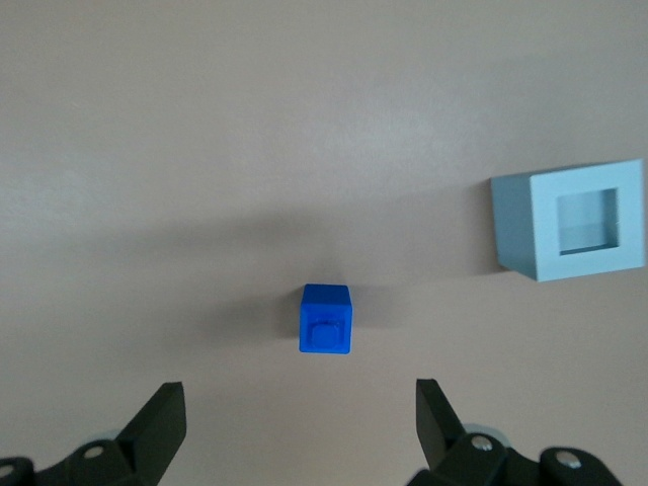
> how far away is the spot at pixel (509, 439) from the camera in this shot
(Unit: centimeters) A rough figure will do.
Maybe 44cm.
> The spot at pixel (277, 361) — depth (centimeters)? A rough figure will do.
I'd estimate 42cm.
> How far back from the lens is the spot at pixel (471, 160) (centimeters)? A rough figure will do.
It's about 39cm away.
> How much distance separates the camera from the spot at pixel (484, 297) (centimeters)? A rough figure will do.
Approximately 41cm.
> Distance of the spot at pixel (461, 184) from camera < 80cm?
Yes
> I want to know how far the spot at pixel (373, 347) is from the camera. (Unit: centimeters) A rough figure will do.
42cm.
> Now find how far the spot at pixel (484, 297) is from the spot at pixel (509, 439). (Unit: centimeters) A rough figure will do.
Close to 17cm.
> I'd like the distance from the camera to the spot at pixel (237, 433). (Unit: centimeters) A rough figure will do.
Somewhere near 43cm.
